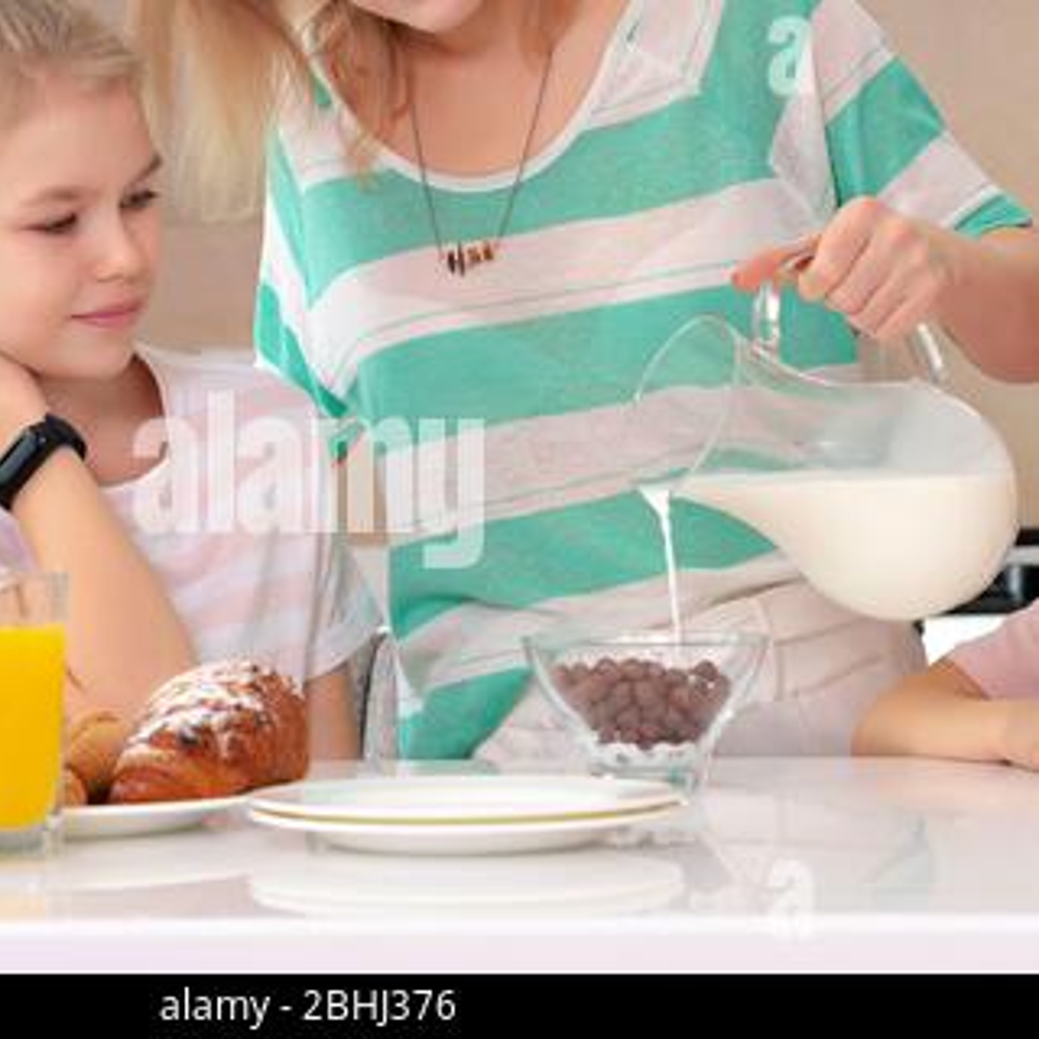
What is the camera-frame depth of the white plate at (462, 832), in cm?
227.9
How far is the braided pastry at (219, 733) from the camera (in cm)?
243.5
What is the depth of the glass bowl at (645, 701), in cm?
248.0
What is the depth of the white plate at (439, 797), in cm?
235.4
